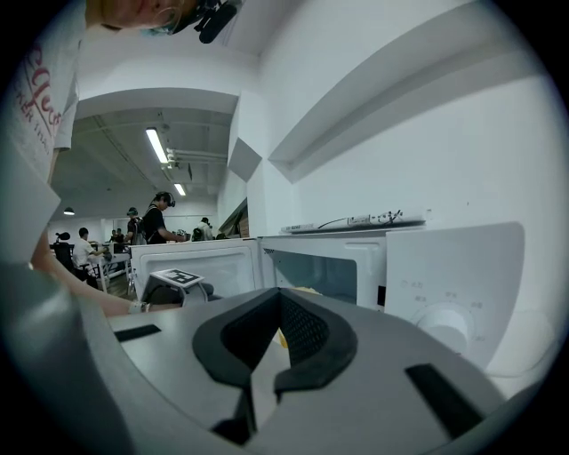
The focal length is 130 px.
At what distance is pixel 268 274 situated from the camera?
0.385 m

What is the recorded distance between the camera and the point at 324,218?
632 millimetres

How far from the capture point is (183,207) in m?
4.590

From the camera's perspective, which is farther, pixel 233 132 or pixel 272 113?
pixel 233 132

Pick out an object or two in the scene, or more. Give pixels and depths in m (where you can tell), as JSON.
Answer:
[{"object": "open door", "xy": [205, 262], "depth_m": 0.316}, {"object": "microwave", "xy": [444, 284]}]

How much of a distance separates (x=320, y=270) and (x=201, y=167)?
4.347 meters

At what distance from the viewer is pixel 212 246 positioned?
0.323 m

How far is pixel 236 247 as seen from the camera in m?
0.351

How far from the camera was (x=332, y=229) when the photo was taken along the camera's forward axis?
18.6 cm

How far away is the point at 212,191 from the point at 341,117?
16.446ft

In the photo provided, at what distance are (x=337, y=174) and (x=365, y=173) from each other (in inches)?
5.33

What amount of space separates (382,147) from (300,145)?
1.412 feet

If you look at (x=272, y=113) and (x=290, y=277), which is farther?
(x=272, y=113)

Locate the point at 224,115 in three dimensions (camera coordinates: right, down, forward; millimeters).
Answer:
(-1097, -1984, 1946)

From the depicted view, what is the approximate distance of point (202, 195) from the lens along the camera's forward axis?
4.912m

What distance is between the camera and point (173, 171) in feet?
9.646

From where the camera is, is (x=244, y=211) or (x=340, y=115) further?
(x=244, y=211)

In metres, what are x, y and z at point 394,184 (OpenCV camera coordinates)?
(0.355, -0.129, 0.355)
